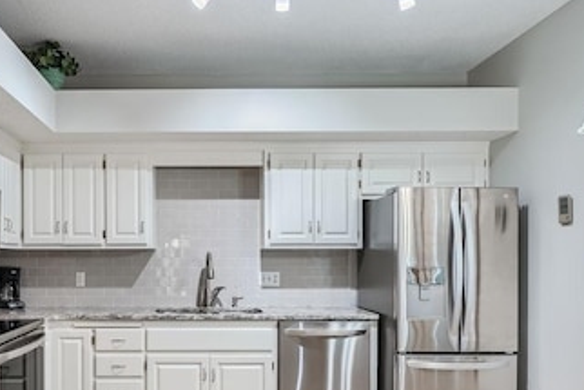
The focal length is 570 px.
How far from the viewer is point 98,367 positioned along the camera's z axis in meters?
3.50

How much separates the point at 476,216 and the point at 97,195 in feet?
8.22

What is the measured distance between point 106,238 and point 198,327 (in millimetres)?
953

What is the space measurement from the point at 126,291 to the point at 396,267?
78.1 inches

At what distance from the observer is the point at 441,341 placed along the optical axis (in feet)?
11.9

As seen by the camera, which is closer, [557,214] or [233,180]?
[557,214]

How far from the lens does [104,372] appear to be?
3501mm

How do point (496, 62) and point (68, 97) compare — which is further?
point (496, 62)

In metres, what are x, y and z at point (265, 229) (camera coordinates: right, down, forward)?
(-0.20, 0.26, 4.11)

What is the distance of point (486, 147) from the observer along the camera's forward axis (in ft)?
14.4

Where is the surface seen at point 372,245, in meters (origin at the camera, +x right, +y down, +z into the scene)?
(0.53, 0.36, 4.06)

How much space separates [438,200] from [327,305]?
1.22 metres

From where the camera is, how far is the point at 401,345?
3.59 m

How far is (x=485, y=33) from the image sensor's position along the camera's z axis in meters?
3.89

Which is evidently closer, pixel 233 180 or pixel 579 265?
pixel 579 265

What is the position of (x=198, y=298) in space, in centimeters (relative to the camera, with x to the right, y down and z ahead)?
(-71, 78, 419)

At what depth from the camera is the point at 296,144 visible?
4.21 meters

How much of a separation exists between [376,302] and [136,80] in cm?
238

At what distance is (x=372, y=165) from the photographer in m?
4.28

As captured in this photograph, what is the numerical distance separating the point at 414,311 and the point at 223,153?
169 cm

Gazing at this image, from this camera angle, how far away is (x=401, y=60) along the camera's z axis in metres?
4.28
